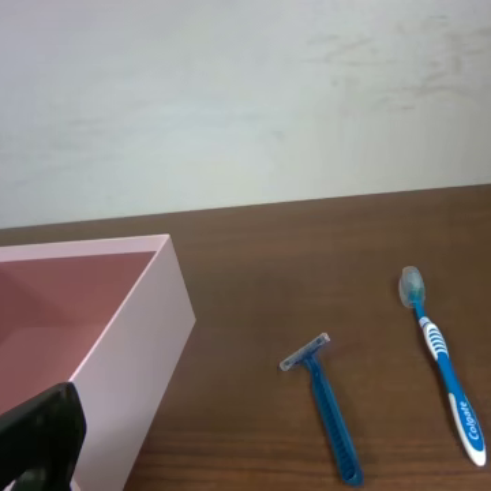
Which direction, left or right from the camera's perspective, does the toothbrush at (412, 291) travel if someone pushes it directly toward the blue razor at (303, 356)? left
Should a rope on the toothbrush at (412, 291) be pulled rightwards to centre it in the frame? no
